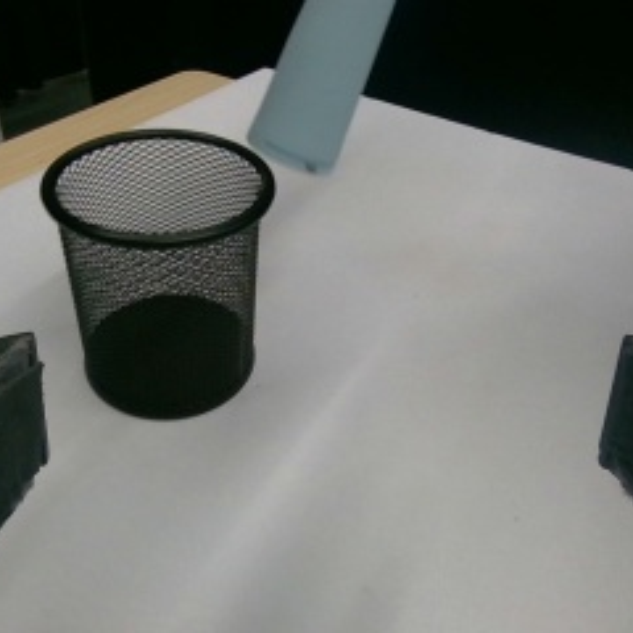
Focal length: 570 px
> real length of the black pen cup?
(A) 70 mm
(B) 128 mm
B
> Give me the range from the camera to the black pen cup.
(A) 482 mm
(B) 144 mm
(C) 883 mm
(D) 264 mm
D
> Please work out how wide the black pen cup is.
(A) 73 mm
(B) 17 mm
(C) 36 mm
A
